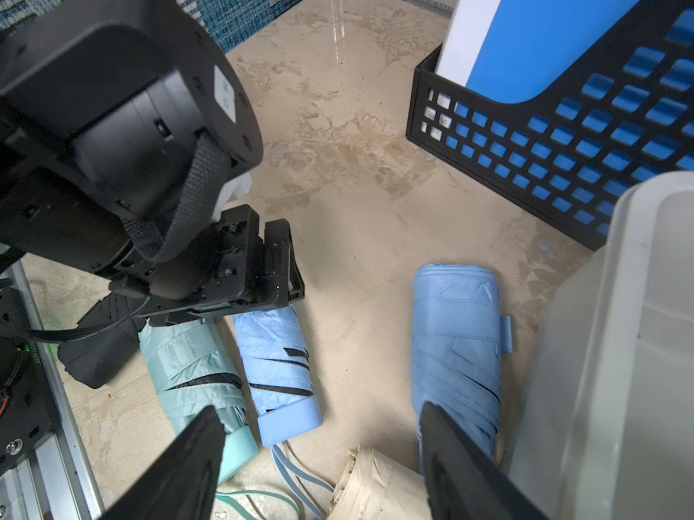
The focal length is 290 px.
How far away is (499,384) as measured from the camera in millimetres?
241

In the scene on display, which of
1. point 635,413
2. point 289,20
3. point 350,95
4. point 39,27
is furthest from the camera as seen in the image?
point 289,20

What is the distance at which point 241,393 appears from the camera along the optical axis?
0.263 metres

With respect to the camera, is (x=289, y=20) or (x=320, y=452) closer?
(x=320, y=452)

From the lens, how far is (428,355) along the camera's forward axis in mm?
253

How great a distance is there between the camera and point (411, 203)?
0.353 meters

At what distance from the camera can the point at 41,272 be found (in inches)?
13.64

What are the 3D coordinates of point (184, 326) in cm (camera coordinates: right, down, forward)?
(-15.9, 6.1, 27.1)

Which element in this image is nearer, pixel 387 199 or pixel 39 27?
pixel 39 27

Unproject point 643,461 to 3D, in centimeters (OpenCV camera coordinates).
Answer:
(21.9, 14.0, 24.0)

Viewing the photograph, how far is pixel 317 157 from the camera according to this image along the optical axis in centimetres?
39.2

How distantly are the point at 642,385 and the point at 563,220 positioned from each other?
0.473ft

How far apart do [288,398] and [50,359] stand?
292 millimetres

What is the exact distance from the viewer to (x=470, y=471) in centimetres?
7.0

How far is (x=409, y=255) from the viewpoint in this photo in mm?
326

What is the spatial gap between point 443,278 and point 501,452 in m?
0.135

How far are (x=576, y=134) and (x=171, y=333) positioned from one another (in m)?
0.389

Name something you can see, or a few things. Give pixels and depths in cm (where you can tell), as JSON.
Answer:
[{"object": "light blue umbrella", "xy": [273, 359], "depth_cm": 25.6}, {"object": "light grey storage box", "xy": [651, 314]}]
